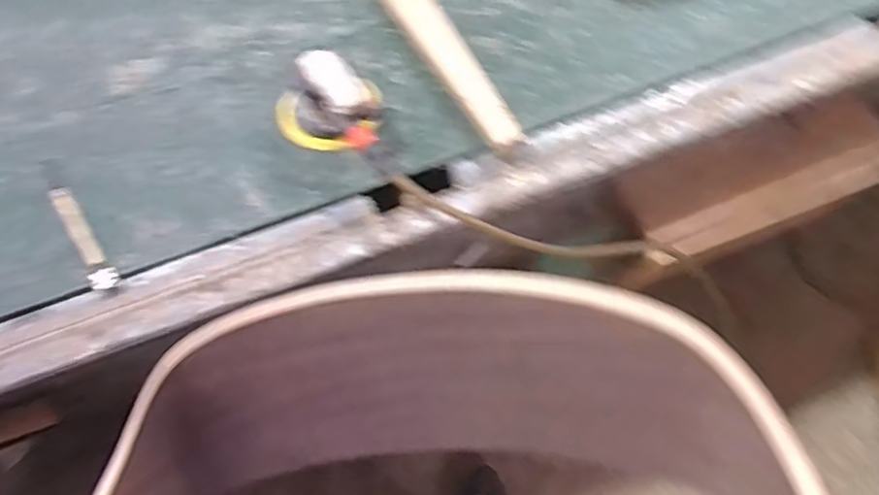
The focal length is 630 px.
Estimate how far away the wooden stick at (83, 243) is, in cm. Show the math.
Opposite edges: (55, 187), (110, 288)
Actual span: about 13.3 cm
Apparent span = sqrt((110 - 55)^2 + (288 - 187)^2) = 115 px
Distance from the camera = focal length * actual span / apparent span = 630 * 13.3 / 115 = 72.9 cm
